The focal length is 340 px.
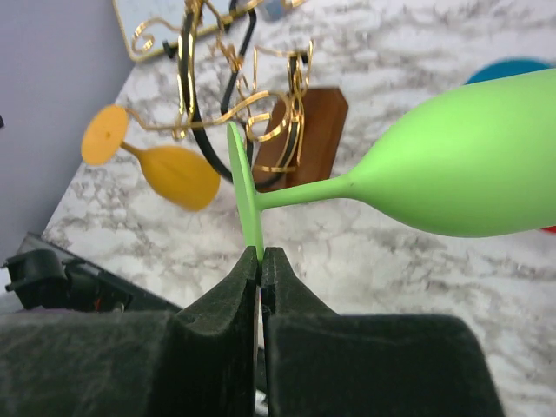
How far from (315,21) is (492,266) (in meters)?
0.550

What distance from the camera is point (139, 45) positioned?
32.29 inches

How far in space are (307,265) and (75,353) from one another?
18.73 inches

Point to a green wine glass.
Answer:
[460,169]

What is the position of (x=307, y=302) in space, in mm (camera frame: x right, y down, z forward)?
(7, 23, 86)

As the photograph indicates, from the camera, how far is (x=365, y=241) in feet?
1.572

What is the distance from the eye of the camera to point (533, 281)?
0.387m

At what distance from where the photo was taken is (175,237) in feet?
2.016

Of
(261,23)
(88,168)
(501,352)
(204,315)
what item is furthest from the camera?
(88,168)

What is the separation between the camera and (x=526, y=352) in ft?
1.204

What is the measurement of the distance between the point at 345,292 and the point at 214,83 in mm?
515

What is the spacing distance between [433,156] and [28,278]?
0.589 metres

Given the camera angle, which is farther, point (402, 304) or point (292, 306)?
point (402, 304)

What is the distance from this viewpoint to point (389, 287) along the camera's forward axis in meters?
0.445

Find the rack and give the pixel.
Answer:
[234, 95]

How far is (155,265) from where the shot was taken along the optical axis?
61.0 cm

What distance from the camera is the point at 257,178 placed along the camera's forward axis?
56.1 centimetres

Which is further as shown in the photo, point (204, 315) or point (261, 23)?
point (261, 23)

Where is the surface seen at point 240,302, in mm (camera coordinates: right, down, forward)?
(-10, 23, 86)
